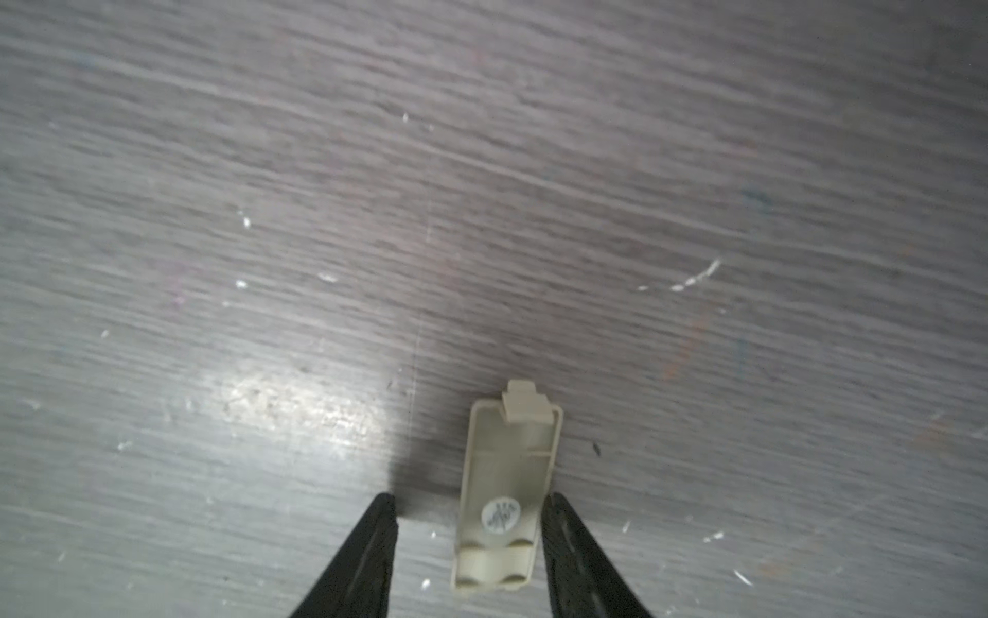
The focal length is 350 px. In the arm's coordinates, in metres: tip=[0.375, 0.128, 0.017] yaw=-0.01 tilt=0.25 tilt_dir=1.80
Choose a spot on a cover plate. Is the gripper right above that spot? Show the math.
Cover plate: at (508, 497)
Spot straight below the gripper: (467, 507)
Offset right in the picture ≈ 0.012 m
Offset up in the picture ≈ 0.002 m
Picture right, in the arm's axes = (cos(yaw), sin(yaw)) = (cos(-0.01), sin(-0.01)) = (1.000, -0.010)
Picture up, in the arm's axes = (-sin(yaw), cos(yaw)) = (0.010, 1.000)
Move = offset right × picture right + offset up × picture up = 0.012 × (1.000, -0.010) + 0.002 × (0.010, 1.000) = (0.012, 0.002) m
Target = tip + move = (0.375, 0.128) + (0.012, 0.002) = (0.387, 0.130) m
Distance to move = √(0.012² + 0.002²) = 0.012 m
Lined up (within 0.02 m)? 0.012 < 0.02, so yes
